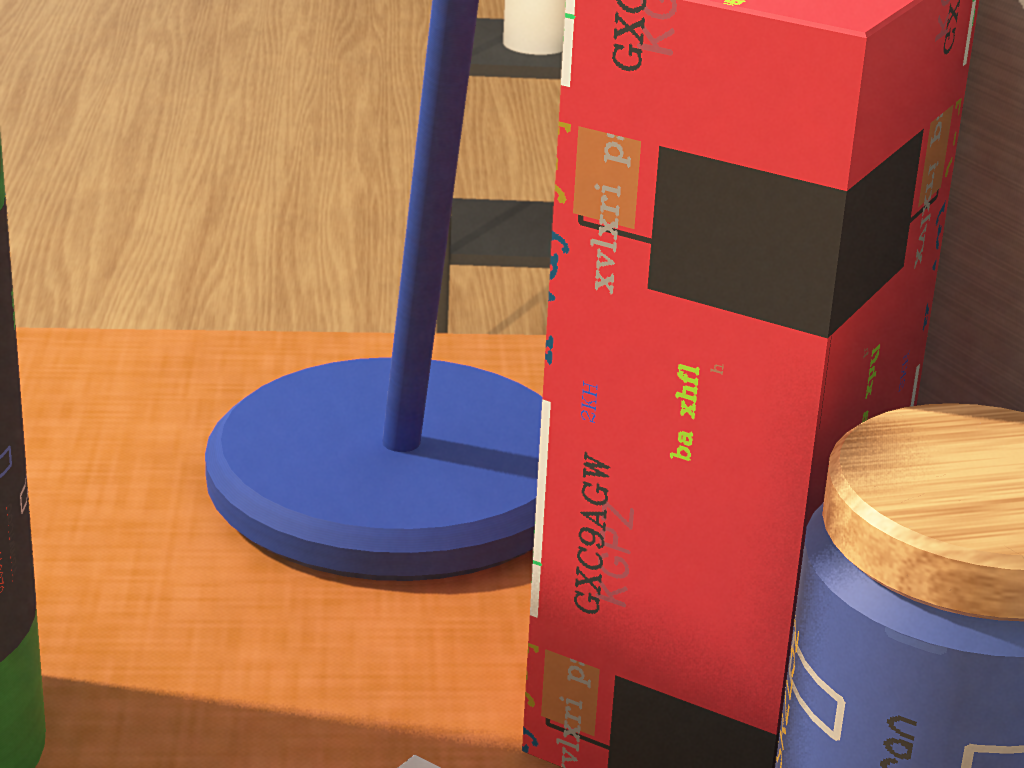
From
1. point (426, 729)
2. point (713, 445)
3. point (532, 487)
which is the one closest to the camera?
point (713, 445)

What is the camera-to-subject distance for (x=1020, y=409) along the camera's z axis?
1.592 ft

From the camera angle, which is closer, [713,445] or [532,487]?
[713,445]

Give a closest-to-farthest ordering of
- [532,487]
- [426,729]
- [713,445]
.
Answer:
1. [713,445]
2. [426,729]
3. [532,487]

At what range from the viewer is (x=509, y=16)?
2.25 m

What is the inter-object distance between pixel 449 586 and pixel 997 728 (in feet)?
0.75

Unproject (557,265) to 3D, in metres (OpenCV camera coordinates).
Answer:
(0.010, -0.027, 0.464)

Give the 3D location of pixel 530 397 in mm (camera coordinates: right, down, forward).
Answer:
(6, 4, 666)

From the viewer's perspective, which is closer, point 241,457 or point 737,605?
point 737,605

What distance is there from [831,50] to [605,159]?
0.197 ft

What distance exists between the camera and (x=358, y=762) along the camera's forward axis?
0.52 metres

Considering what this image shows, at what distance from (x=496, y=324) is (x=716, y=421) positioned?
2.26 meters

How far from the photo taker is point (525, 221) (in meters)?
2.41

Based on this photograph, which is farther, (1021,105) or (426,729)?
(426,729)

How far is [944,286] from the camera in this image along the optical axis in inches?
19.68

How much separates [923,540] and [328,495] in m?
0.25

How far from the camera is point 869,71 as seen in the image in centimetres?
41.1

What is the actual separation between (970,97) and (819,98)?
0.259ft

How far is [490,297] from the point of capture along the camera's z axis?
278.7cm

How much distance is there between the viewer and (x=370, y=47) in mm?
3721

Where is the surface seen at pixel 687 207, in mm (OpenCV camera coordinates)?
(38, -38, 440)

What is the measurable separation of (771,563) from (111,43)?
3.37m

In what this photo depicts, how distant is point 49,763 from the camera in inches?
20.33
